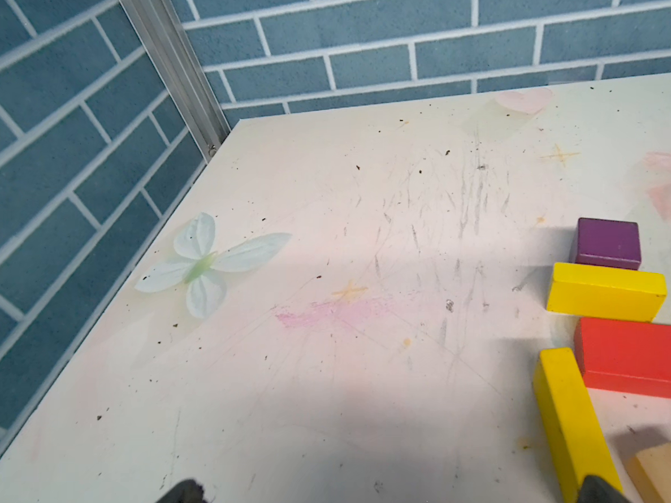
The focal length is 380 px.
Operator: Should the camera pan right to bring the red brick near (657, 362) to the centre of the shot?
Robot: yes
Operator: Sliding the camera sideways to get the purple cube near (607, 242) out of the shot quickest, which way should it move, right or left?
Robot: left
